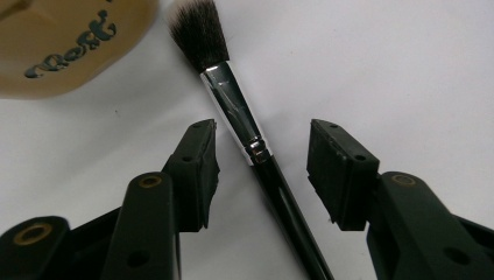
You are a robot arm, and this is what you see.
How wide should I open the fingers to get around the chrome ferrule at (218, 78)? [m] around 0.01 m
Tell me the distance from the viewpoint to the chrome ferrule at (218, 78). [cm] around 11 cm
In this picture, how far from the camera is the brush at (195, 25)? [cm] around 10 cm
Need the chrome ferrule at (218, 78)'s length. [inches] around 2 in
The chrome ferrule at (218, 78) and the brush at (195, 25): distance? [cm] around 2 cm
